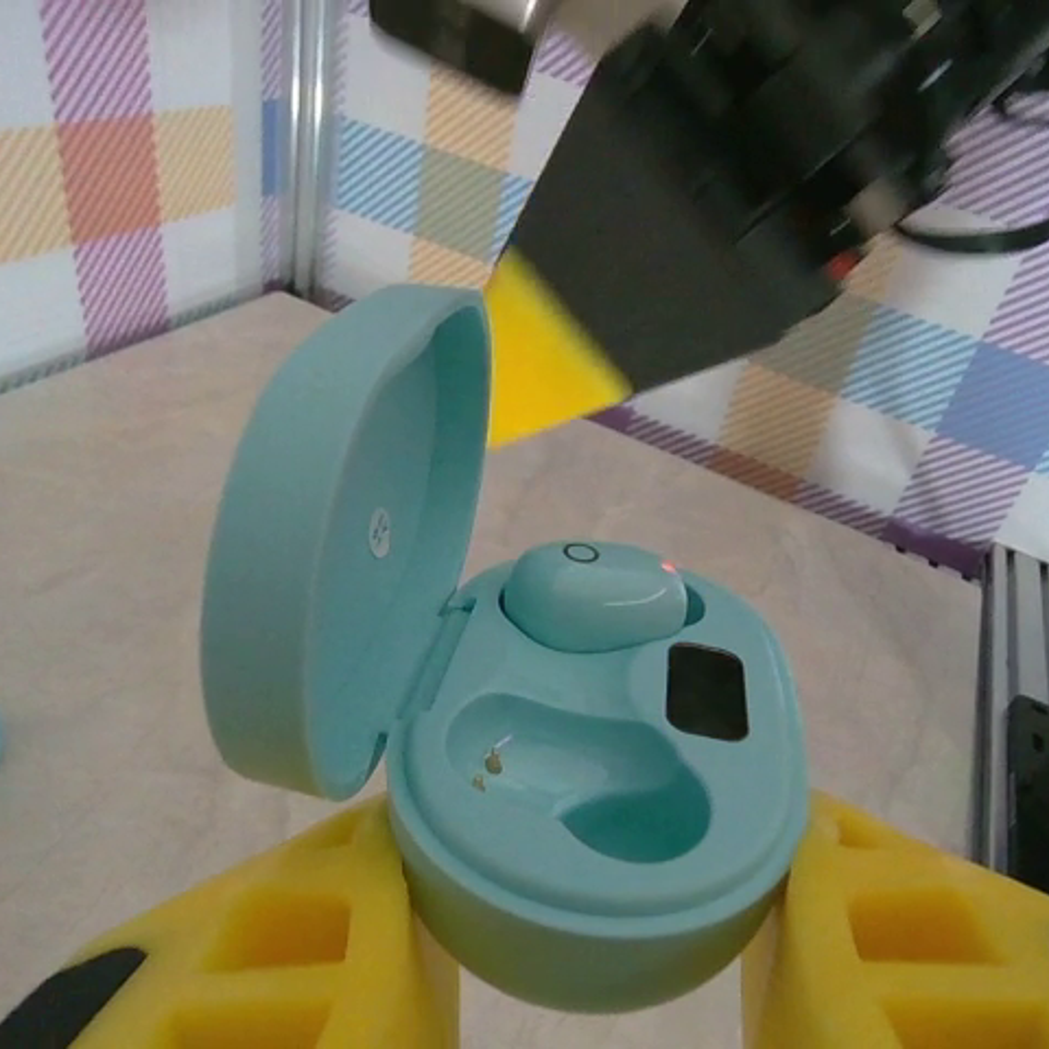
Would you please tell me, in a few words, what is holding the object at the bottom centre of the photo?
The yellow gripper fingers
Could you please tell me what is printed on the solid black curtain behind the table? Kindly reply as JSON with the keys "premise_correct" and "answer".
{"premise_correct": false, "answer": "The backdrop is not solid black; it is white with a multicoloured checked pattern of striped bands."}
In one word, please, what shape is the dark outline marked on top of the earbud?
Circle
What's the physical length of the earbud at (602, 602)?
Somewhere around 2.1 cm.
